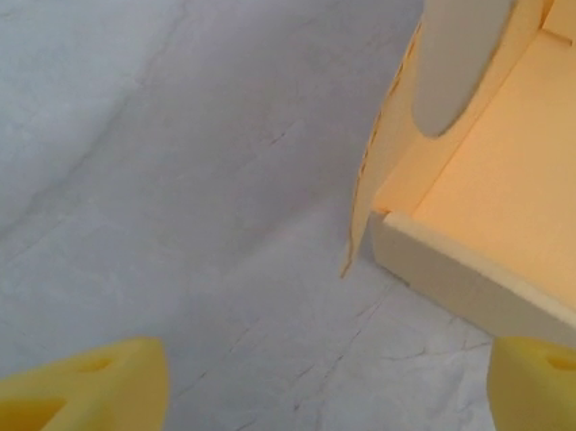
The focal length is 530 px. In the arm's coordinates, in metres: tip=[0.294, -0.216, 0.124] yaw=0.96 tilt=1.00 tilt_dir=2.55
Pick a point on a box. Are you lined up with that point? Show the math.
Box: pixel (573, 206)
Going straight down, the gripper lands at: (332, 425)
Error right in the image ≈ 0.100 m
Error up in the image ≈ 0.080 m
Image right, in the arm's axes = (cos(yaw), sin(yaw)) = (cos(0.96), sin(0.96)) = (0.574, 0.819)
Image up, in the arm's axes = (-sin(yaw), cos(yaw)) = (-0.819, 0.574)
Move = error right × image right + error up × image up = 0.100 × (0.574, 0.819) + 0.080 × (-0.819, 0.574) = (-0.008, 0.128) m
Target = tip + move = (0.294, -0.216) + (-0.008, 0.128) = (0.286, -0.088) m
Distance to move = √((-0.008)² + 0.128²) = 0.128 m
Lined up (within 0.02 m)? 0.128 ≥ 0.02, so no
